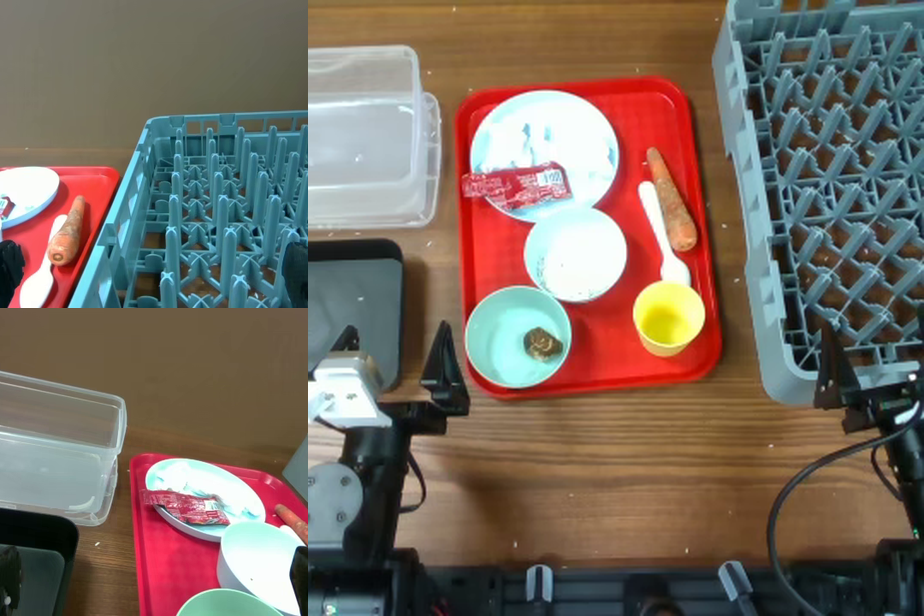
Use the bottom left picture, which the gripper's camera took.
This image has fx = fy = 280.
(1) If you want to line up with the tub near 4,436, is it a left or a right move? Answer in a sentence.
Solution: The tub near 4,436 is positioned to the gripper's left.
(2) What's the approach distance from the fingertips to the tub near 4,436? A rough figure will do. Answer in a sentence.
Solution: The fingertips would come level with the tub near 4,436 after a forward move of 18 centimetres.
